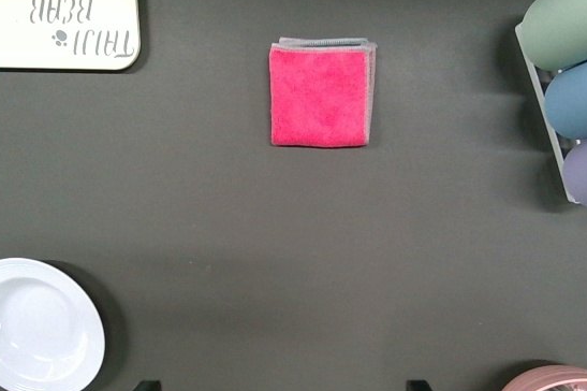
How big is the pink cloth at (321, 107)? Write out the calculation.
True span: about 12.4 cm
Edges: (321, 146), (323, 40)
Span in the image = sqrt((323 - 321)^2 + (146 - 40)^2) = 106 px
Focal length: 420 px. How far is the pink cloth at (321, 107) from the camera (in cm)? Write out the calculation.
Depth = focal length * true span / span in the image = 420 * 12.4 / 106 = 49.1 cm
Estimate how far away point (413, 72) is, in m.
0.499
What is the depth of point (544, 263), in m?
0.540
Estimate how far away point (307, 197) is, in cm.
54.6
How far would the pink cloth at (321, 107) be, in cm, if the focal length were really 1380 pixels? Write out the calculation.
Depth = focal length * true span / span in the image = 1380 * 12.4 / 106 = 161.4 cm
